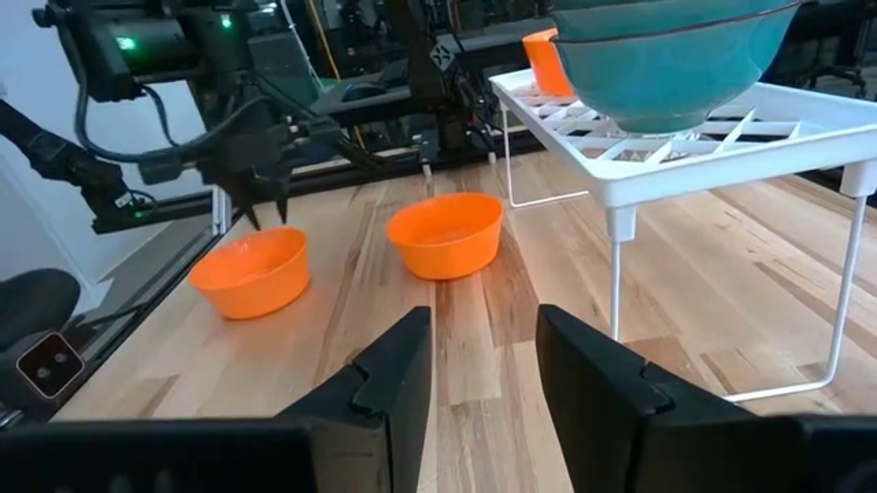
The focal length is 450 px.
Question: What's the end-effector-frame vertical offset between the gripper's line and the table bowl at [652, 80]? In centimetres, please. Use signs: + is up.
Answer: +5.7

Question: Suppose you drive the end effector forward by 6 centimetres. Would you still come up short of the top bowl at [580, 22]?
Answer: yes

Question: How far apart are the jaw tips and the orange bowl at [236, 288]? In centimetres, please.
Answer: 35.4

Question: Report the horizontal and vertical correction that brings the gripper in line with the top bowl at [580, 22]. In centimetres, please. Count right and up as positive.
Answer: +5.3, +8.3

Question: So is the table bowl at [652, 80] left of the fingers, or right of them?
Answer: right

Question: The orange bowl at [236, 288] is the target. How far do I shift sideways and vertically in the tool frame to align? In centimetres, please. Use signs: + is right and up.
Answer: -20.1, -11.9

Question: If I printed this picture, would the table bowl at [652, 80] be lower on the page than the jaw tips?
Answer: no

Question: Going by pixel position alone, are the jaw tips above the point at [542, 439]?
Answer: yes

